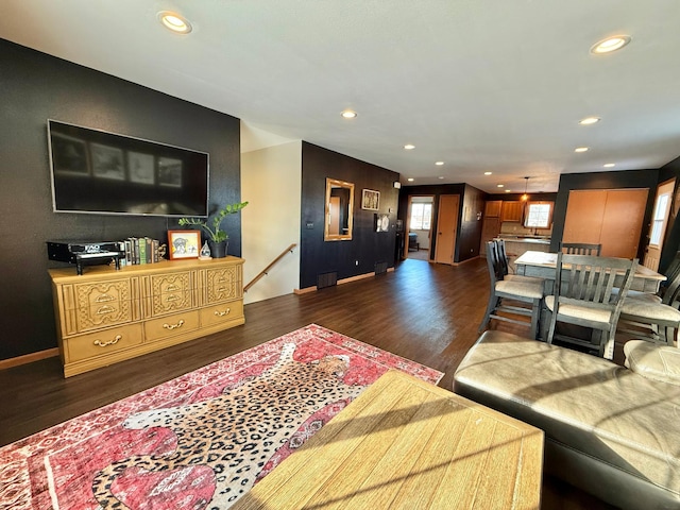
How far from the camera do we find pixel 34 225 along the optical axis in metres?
2.35

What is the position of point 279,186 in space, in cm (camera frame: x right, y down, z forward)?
(-106, -122, 491)

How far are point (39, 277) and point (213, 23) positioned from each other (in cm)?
255

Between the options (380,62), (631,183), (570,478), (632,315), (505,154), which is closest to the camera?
(570,478)

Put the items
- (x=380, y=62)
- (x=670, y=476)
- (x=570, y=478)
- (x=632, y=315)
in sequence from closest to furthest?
(x=670, y=476), (x=570, y=478), (x=380, y=62), (x=632, y=315)

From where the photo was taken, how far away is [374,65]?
2.17m

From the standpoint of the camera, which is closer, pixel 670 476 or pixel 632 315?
pixel 670 476

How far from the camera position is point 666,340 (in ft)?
8.69

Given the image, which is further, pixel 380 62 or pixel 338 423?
pixel 380 62

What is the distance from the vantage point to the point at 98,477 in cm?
138

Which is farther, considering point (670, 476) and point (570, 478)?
point (570, 478)

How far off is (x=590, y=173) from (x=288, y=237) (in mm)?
6770

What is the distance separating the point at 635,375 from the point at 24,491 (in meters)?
3.19

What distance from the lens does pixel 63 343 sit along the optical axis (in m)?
2.18

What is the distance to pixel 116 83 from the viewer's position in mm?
2621

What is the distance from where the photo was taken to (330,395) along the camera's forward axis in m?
2.08

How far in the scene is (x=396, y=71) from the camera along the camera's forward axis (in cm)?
225

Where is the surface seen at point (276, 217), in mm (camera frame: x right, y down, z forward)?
(-1148, -685, 5031)

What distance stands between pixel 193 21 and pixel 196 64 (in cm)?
58

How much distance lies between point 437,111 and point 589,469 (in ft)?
10.2

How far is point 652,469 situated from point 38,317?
410 cm

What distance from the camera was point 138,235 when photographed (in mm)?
2928

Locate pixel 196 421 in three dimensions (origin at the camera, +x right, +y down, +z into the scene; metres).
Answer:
(-0.93, 1.07, 1.78)
